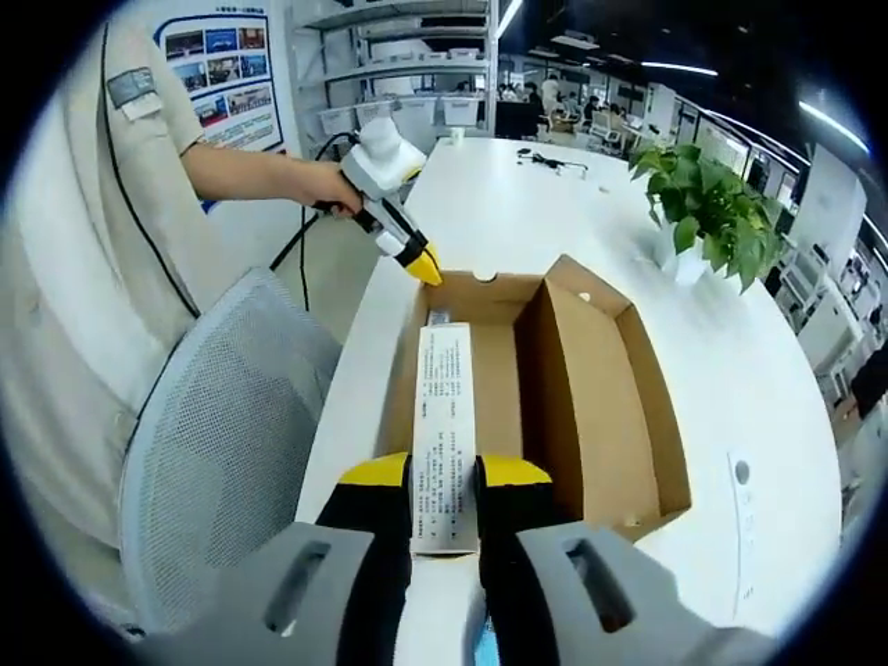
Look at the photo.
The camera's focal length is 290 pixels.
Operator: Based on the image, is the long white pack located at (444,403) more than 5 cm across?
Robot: nope
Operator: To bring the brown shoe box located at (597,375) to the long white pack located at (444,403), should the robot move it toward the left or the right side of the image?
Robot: left
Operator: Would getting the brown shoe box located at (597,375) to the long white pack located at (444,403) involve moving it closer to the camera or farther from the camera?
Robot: closer
